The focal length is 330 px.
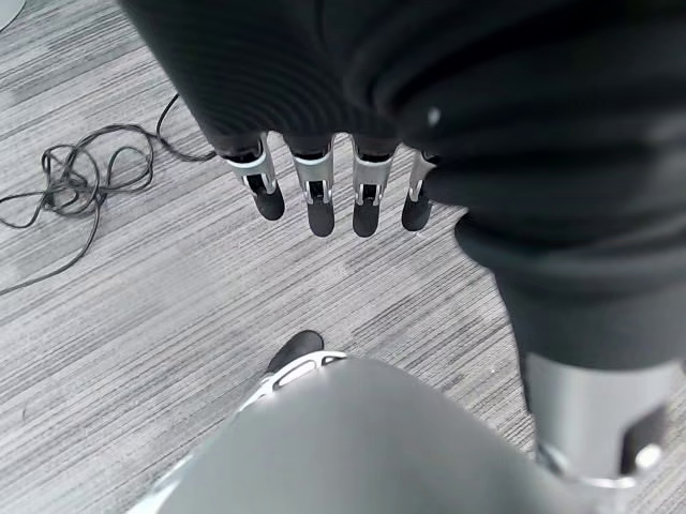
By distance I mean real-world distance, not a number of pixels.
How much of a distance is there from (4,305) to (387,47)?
0.76 m

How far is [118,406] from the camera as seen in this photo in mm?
531

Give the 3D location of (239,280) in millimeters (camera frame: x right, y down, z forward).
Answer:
(-195, 7, 582)

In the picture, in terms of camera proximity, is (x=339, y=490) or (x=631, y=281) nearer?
(x=631, y=281)

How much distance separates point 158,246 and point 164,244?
0.01 meters

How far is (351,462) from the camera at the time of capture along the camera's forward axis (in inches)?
6.54

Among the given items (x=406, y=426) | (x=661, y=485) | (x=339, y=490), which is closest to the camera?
(x=339, y=490)

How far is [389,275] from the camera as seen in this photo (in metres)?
0.60

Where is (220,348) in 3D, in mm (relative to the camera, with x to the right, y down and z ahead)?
(-219, 121, 560)

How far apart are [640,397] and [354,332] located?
0.50 metres

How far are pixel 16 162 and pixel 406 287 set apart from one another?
0.73 m

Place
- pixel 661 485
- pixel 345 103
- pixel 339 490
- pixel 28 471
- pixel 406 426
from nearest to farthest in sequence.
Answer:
pixel 345 103 → pixel 339 490 → pixel 406 426 → pixel 28 471 → pixel 661 485

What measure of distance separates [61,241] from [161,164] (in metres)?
0.21

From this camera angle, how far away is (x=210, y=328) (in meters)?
0.56

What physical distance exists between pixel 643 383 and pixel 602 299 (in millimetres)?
30

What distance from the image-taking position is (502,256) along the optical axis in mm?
76

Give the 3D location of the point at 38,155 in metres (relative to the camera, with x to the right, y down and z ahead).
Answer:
(-0.562, -0.216, 0.597)

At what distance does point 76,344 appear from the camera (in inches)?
21.35

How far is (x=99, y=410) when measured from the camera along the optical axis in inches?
20.76

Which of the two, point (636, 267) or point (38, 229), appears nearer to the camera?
point (636, 267)

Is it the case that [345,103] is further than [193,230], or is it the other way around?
[193,230]

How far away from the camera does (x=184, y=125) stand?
2.073 ft

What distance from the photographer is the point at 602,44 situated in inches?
1.90
